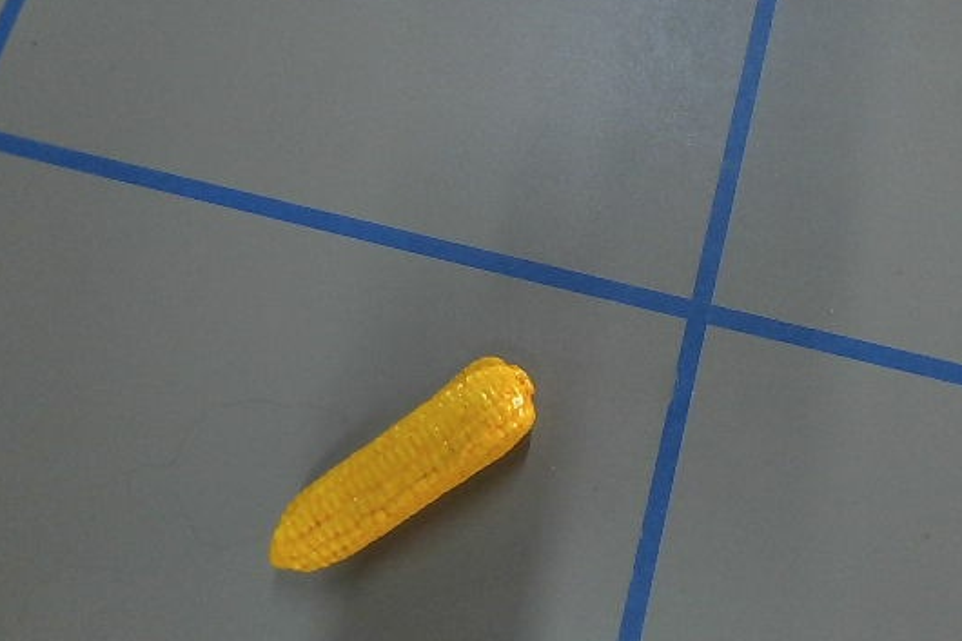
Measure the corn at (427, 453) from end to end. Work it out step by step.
Actual span ≈ 13.5 cm
Edge pixels: (278, 565), (528, 378)
Span in the image = √((528 − 278)² + (565 − 378)²) = 312 px
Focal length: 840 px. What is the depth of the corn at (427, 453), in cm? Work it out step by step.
Distance = focal length × actual span / span in the image = 840 × 13.5 / 312 = 36.3 cm
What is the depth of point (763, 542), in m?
0.393
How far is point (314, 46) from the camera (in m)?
0.450
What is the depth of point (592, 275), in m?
0.421
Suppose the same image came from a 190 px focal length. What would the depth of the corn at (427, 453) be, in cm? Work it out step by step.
Distance = focal length × actual span / span in the image = 190 × 13.5 / 312 = 8.2 cm
